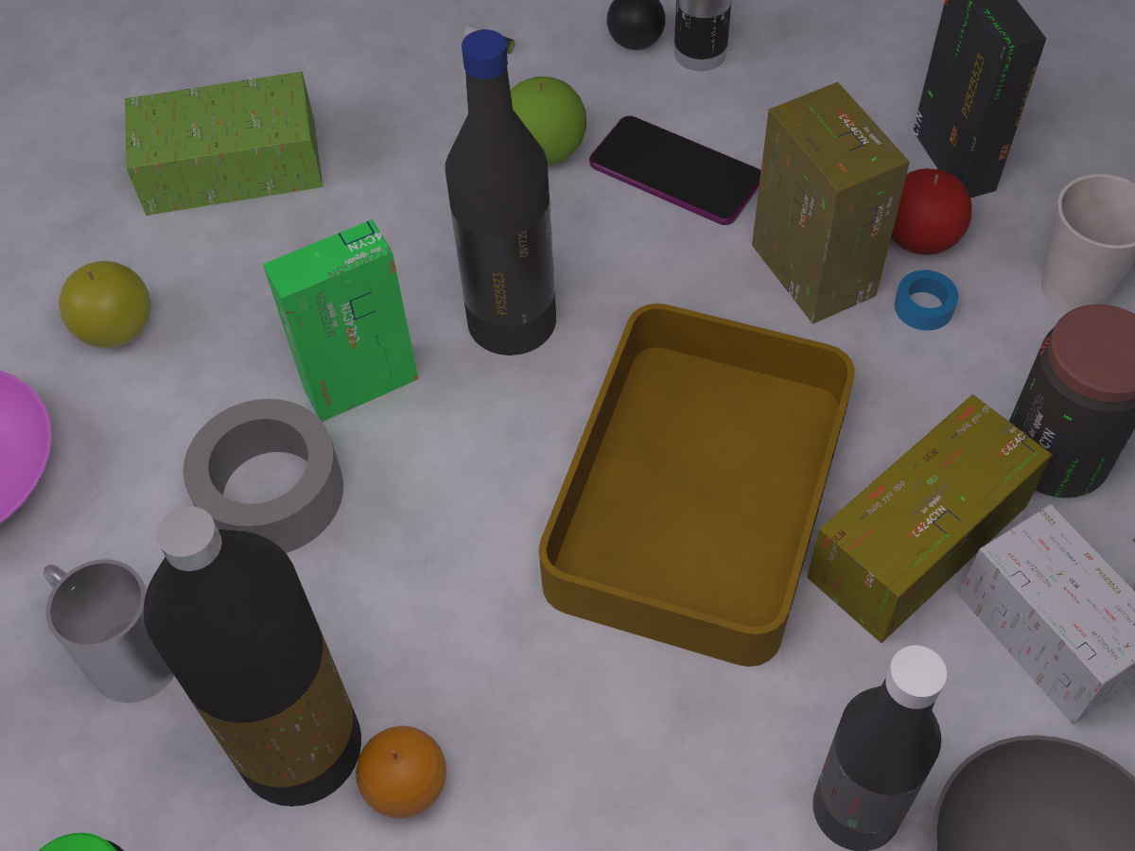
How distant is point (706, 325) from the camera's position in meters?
1.117

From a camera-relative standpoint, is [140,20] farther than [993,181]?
Yes

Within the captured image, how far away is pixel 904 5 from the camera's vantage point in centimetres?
138.8

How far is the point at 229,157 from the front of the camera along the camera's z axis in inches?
48.17

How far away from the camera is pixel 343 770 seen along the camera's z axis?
95.5cm

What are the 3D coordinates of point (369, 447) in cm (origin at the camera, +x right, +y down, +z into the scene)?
(-15.9, 1.8, 111.9)

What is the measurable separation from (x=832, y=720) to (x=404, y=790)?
303 mm

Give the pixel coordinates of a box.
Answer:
[343,319]

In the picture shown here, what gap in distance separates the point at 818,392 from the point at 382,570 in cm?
37.8

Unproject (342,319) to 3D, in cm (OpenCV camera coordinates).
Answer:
(-16.9, -8.0, 104.8)

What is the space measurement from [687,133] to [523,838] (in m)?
0.672

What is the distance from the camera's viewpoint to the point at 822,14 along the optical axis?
1.384 m

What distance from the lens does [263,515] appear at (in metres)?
1.031

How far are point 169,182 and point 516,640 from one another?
53.3 centimetres

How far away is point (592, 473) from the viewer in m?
1.096

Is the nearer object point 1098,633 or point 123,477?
point 1098,633

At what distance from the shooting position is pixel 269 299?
1.206 meters

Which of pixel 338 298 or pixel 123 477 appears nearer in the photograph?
pixel 338 298
